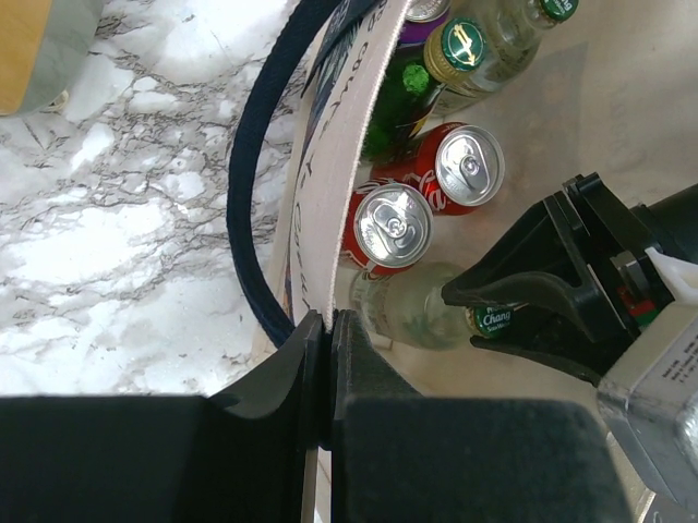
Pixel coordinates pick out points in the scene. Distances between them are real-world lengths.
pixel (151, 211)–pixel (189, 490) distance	0.344 m
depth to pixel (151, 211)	0.335 m
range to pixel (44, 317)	0.319 m
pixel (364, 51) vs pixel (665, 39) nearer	pixel (364, 51)
